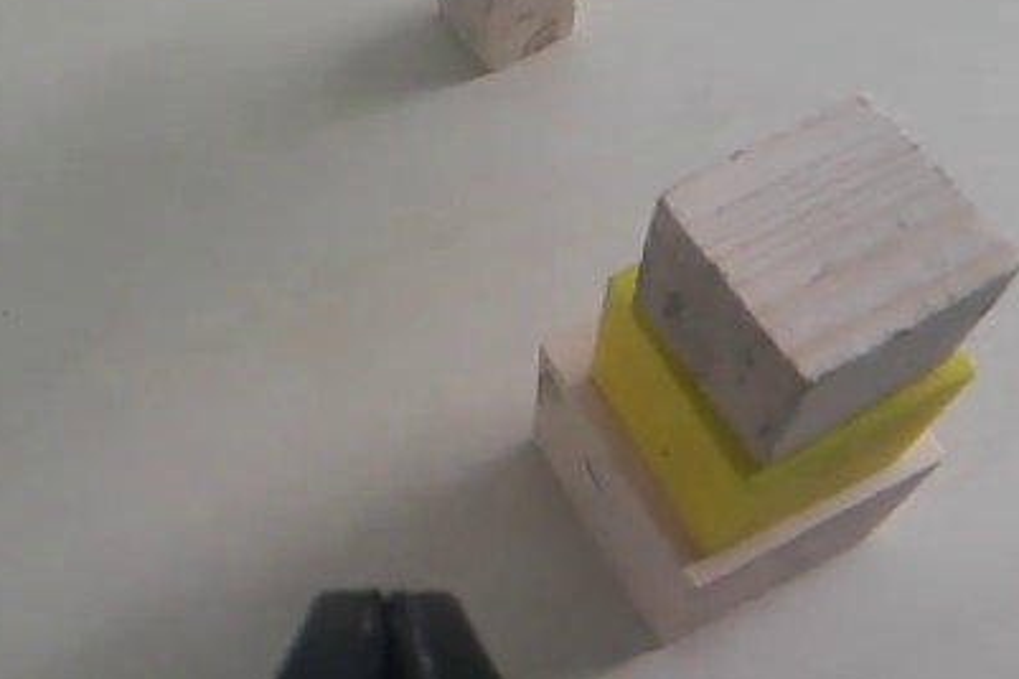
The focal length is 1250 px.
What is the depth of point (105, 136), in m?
0.505
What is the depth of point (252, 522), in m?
0.429
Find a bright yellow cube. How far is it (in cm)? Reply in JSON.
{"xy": [730, 497], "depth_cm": 28.9}
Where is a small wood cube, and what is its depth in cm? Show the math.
Position in the image: (822, 268)
Endpoints: (690, 366), (941, 171)
Span in pixels = sqrt((941 - 690)^2 + (366 - 171)^2) = 318 px
Physical span: about 6.4 cm
Depth = focal length * physical span / span in pixels = 1250 * 6.4 / 318 = 25.2 cm
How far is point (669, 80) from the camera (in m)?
0.494
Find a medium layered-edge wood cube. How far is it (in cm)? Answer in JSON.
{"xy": [679, 588], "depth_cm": 34.3}
